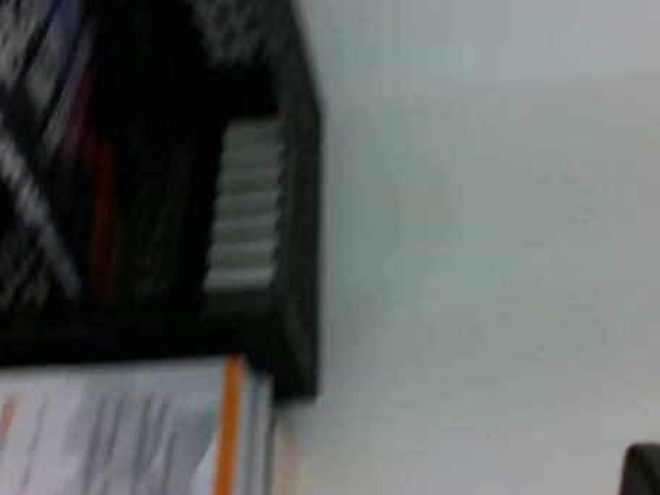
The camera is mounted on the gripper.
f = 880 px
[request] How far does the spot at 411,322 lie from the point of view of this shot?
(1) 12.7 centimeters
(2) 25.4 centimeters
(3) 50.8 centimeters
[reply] (3) 50.8 centimeters
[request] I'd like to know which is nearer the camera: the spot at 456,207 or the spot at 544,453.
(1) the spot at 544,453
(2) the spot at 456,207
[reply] (1) the spot at 544,453
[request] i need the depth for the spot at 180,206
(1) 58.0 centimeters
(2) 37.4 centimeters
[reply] (1) 58.0 centimeters
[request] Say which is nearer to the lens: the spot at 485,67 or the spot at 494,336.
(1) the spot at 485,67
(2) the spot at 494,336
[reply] (2) the spot at 494,336
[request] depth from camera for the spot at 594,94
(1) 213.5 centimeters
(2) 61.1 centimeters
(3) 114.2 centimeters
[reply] (2) 61.1 centimeters
